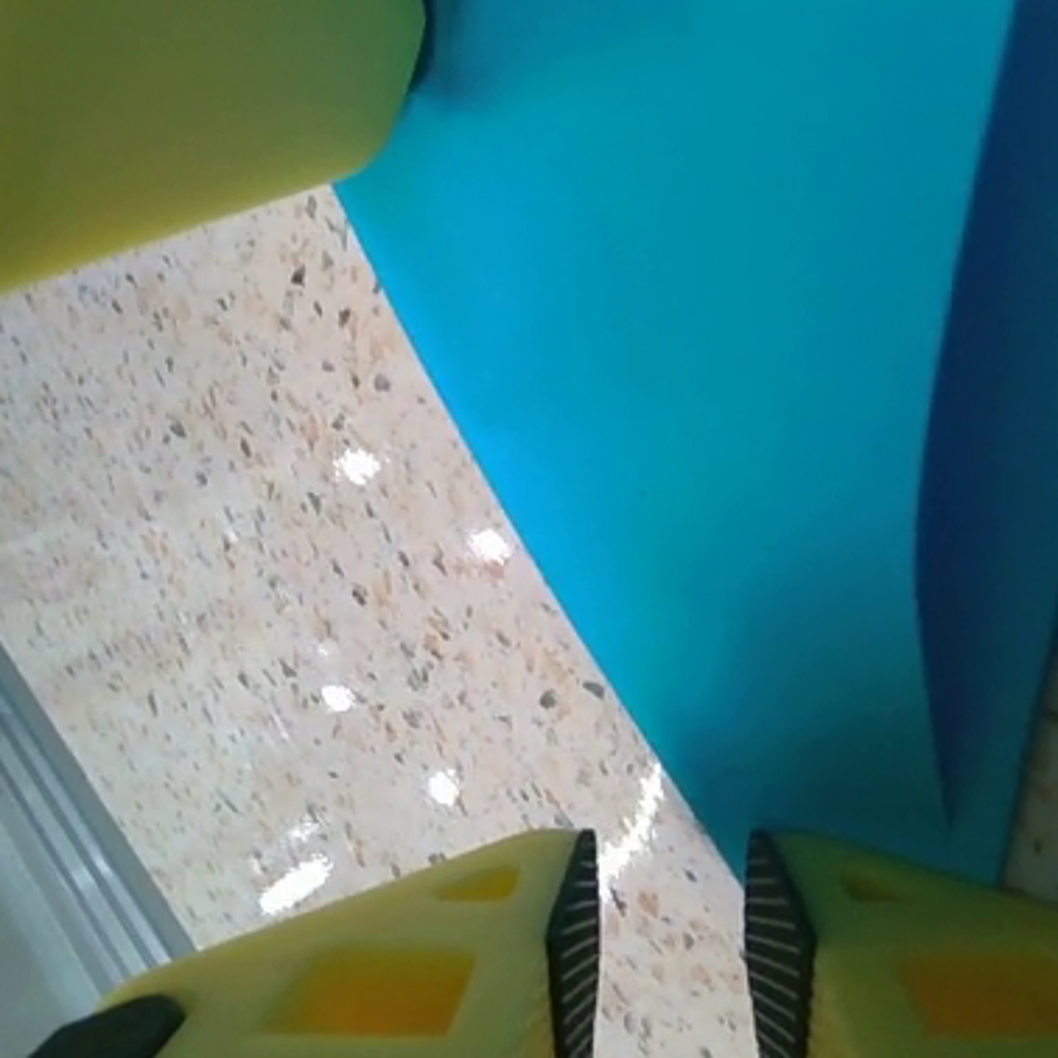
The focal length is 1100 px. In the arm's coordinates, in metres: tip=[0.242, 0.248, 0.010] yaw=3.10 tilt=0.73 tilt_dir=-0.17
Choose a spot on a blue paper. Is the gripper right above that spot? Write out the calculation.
Blue paper: at (664, 205)
Where the gripper would land: (721, 850)
Gap right in the image ~ -0.004 m
Gap up in the image ~ 0.056 m
Image right, in the arm's axes = (cos(yaw), sin(yaw)) = (cos(3.10), sin(3.10)) = (-0.999, 0.042)
Image up, in the arm's axes = (-sin(yaw), cos(yaw)) = (-0.042, -0.999)
Move = gap right * image right + gap up * image up = -0.004 * (-0.999, 0.042) + 0.056 * (-0.042, -0.999) = (0.002, -0.056) m
New position = tip + move = (0.242, 0.248) + (0.002, -0.056) = (0.244, 0.192) m
Distance to move = sqrt(0.002**2 + (-0.056)**2) = 0.056 m
Lined up (within 0.02 m)? 0.056 >= 0.02, so no
